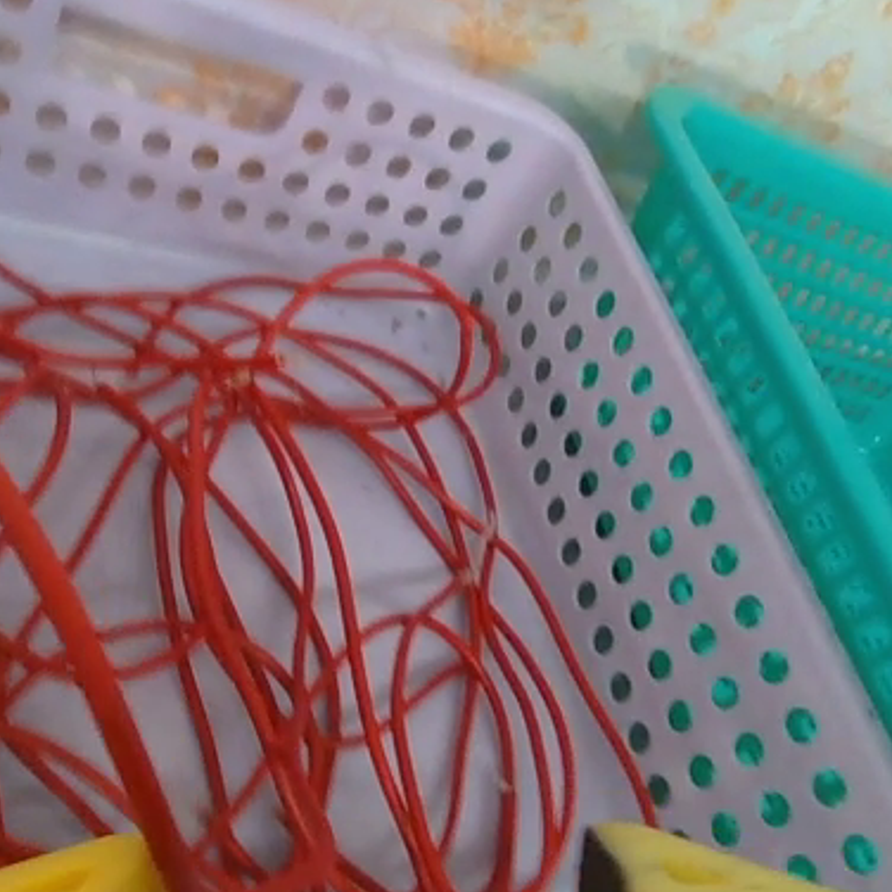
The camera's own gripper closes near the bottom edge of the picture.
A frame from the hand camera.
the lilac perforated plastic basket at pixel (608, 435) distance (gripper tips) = 20.2 centimetres
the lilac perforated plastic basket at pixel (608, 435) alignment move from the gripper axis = 6.9 centimetres to the right; 2.1 centimetres down
